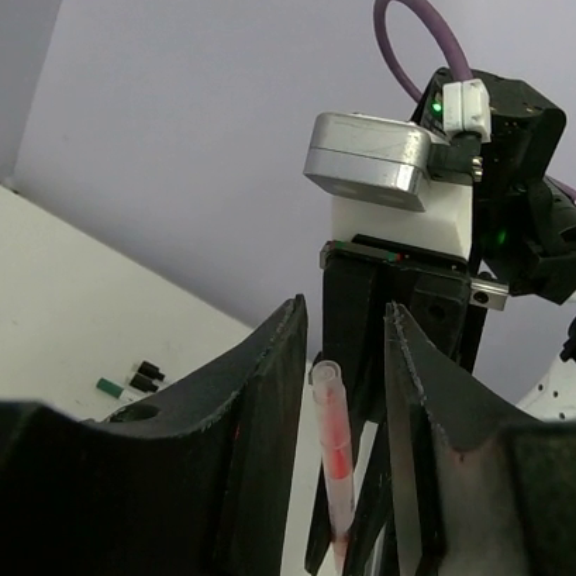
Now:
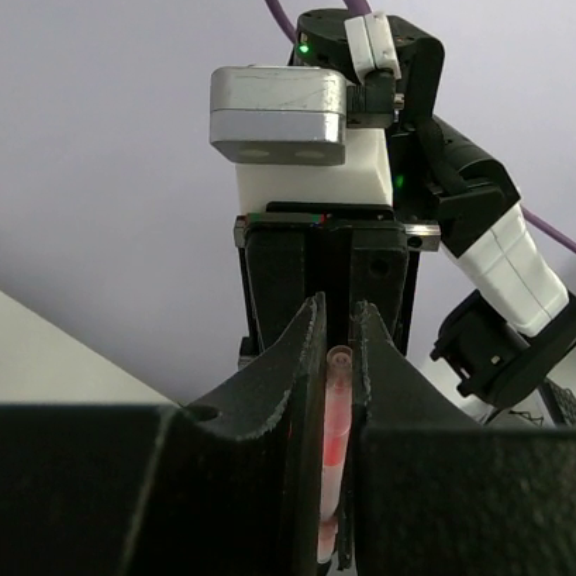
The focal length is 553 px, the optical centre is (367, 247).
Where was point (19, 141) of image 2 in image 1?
[189, 173]
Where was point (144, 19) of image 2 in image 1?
[271, 49]
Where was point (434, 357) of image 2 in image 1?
[564, 357]
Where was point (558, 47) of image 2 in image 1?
out of view
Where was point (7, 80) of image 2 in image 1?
[173, 124]
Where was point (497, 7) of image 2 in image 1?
out of view
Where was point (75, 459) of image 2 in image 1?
on the gripper
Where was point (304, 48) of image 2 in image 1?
moved
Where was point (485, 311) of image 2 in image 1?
out of view
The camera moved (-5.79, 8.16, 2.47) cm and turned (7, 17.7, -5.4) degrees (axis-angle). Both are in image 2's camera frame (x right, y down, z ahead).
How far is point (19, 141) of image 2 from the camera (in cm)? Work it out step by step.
In image 1: (189, 173)
Lens distortion: small
Without the rotation = (189, 173) rotated by (-7, -17.7, 5.4) degrees = (-18, 207)
Parallax in y = 207 - 141 = 66 px
Pixels from centre = 207 - 247 = -40 px
Depth = (focal length × move down - pixels from centre × move ahead) / parallax = (553 × 8.16 - (-40) × 2.47) / 66 = (4512.48 - (-98.8)) / 66 = 4611.28 / 66 = 69.9 cm
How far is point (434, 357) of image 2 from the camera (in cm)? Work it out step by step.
In image 1: (564, 357)
Lens distortion: small
Without the rotation = (564, 357) rotated by (-7, -17.7, 5.4) degrees = (375, 431)
Parallax in y = 431 - 357 = 74 px
Pixels from centre = 431 - 247 = 184 px
Depth = (focal length × move down - pixels from centre × move ahead) / parallax = (553 × 8.16 - 184 × 2.47) / 74 = (4512.48 - 454.48) / 74 = 4058 / 74 = 54.8 cm
